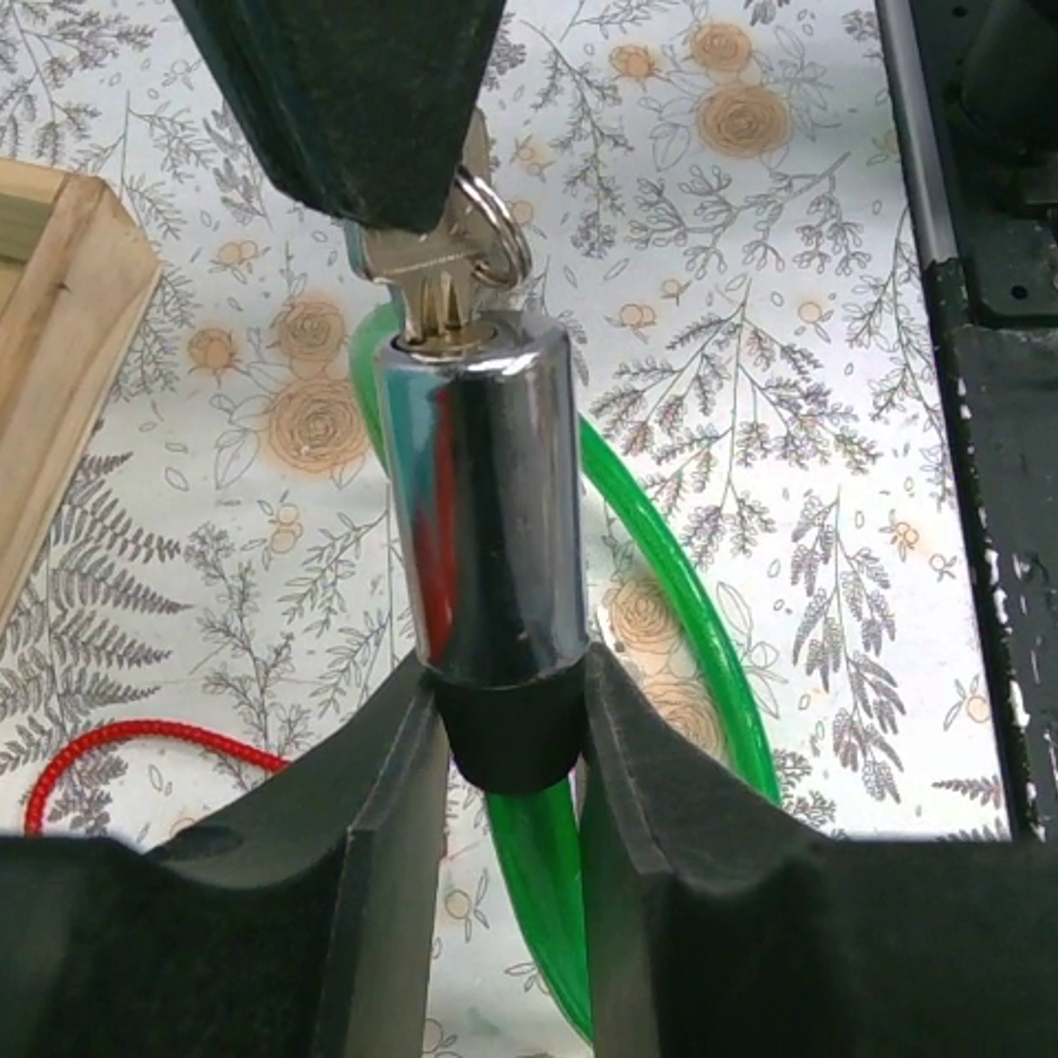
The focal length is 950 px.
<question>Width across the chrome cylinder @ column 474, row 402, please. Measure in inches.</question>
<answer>0.8 in</answer>
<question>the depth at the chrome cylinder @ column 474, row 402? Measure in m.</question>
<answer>0.096 m</answer>
